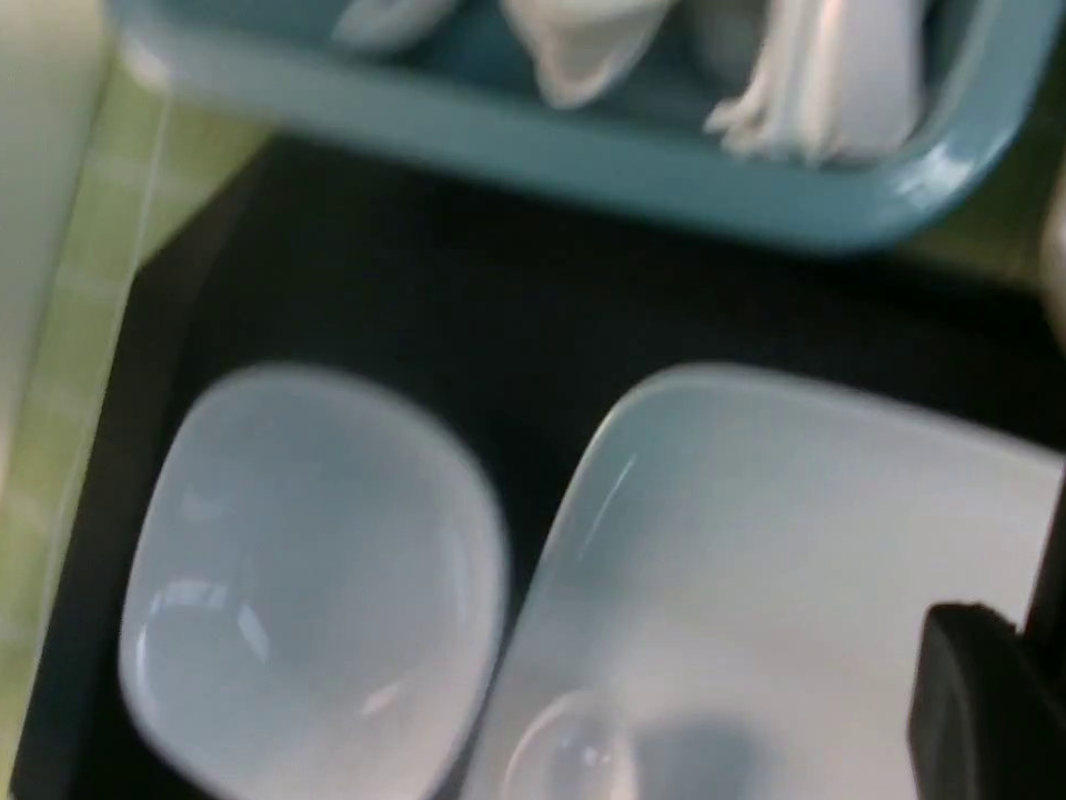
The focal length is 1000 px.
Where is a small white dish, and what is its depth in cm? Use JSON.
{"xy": [310, 623], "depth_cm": 33.5}
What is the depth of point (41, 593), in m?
0.373
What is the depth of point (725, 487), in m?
0.303
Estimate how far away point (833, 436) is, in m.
0.287
